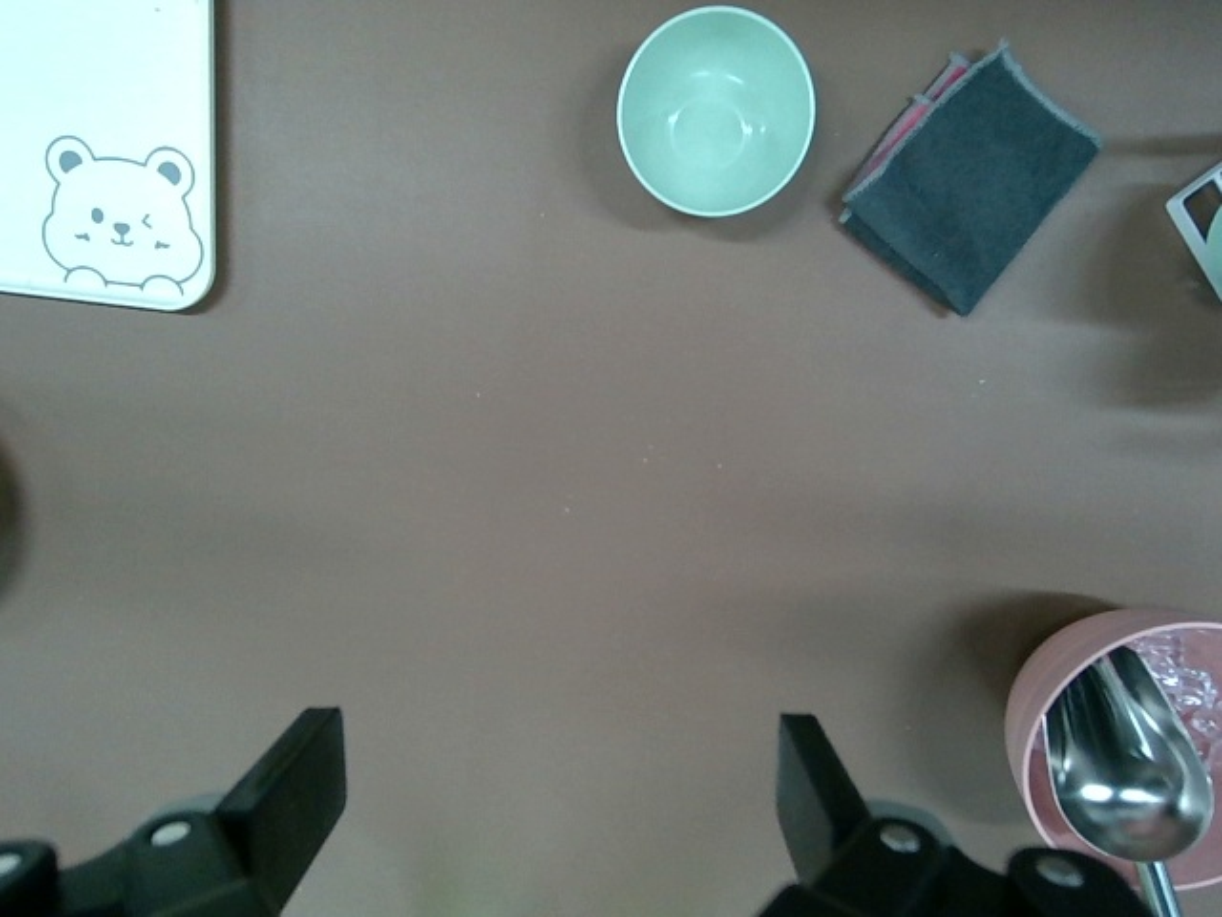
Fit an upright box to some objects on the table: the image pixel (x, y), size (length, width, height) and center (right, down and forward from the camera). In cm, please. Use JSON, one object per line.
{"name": "mint green bowl", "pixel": [716, 107], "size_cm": [11.8, 11.7, 4.7], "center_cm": [6.6, -21.8, 47.5]}
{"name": "dark green cloth", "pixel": [965, 191], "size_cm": [14.3, 11.3, 2.2], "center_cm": [23.6, -18.4, 48.8]}

